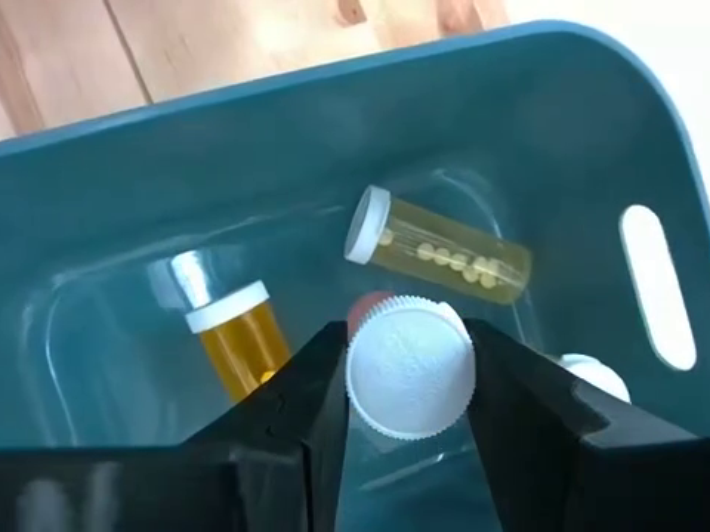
pixel (272, 232) distance from lens - 17.3 cm
real distance pixel (272, 232) to the white-capped bottle @ (407, 368) - 9.5 cm
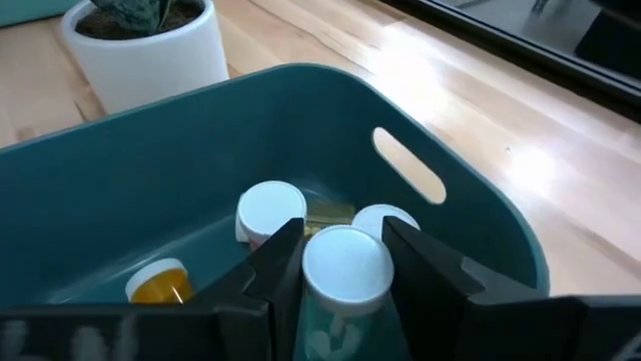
the white-capped medicine bottle @ (347, 266) distance from lens - 8.8 cm
real distance the white-capped medicine bottle @ (347, 266) to pixel (505, 100) - 26.4 cm
